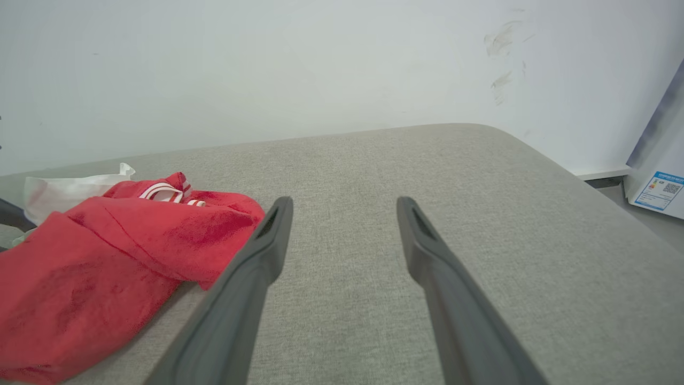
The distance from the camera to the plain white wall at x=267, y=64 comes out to 53.1 centimetres.
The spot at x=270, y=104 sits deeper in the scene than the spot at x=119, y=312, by 41.0 centimetres.
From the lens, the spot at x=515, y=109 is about 63.1 centimetres away.
